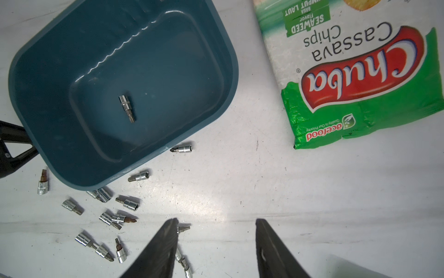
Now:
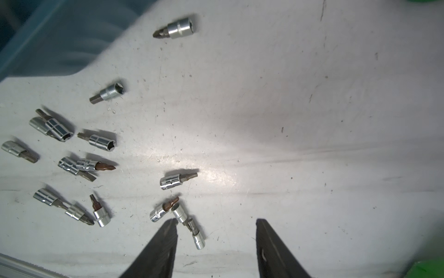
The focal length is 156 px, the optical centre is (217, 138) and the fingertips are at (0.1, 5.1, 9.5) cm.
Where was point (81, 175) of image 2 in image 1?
[113, 225]
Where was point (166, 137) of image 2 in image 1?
[172, 203]
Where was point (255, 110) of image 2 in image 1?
[225, 191]
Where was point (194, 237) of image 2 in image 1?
[185, 271]
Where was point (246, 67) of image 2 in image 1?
[220, 168]
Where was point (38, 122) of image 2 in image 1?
[93, 191]
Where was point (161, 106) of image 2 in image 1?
[170, 185]
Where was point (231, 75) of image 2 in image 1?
[211, 172]
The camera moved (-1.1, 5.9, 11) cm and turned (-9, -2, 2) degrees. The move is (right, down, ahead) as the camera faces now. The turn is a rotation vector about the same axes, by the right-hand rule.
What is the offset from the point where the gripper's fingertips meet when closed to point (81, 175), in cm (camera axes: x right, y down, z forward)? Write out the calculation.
In image 1: (113, 225)
Lens distortion: small
Without the rotation = (113, 225) rotated by (9, 2, -2) degrees = (130, 197)
Shift in x = 130 - 81 = 49 px
Pixels from centre = 130 - 217 = -87 px
Depth = (focal length × move right - pixels from centre × move ahead) / shift = (156 × (-1.1) - (-87) × 11) / 49 = (-171.6 - (-957)) / 49 = 785.4 / 49 = 16.0 cm
Right of the camera ≈ -13.9 cm
Down from the camera ≈ 3.5 cm
Offset = (right, down, depth) - fingertips = (-13.9, 3.5, 16.0) - (0.1, 5.1, 9.5) = (-14.0, -1.6, 6.5) cm
Between the fingers? no
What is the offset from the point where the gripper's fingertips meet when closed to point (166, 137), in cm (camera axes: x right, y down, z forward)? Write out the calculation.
In image 1: (172, 203)
Lens distortion: small, but non-square pixels can throw off triangulation
Depth by eye ≈ 15.2 cm
Right of the camera = (x - centre x) × depth / focal length = (166 - 217) × 15.2 / 156 = -5.0 cm
Down from the camera = (y - centre y) × depth / focal length = (137 - 138) × 15.2 / 156 = -0.1 cm
Offset = (right, down, depth) - fingertips = (-5.0, -0.1, 15.2) - (0.1, 5.1, 9.5) = (-5.1, -5.2, 5.7) cm
Between the fingers? no
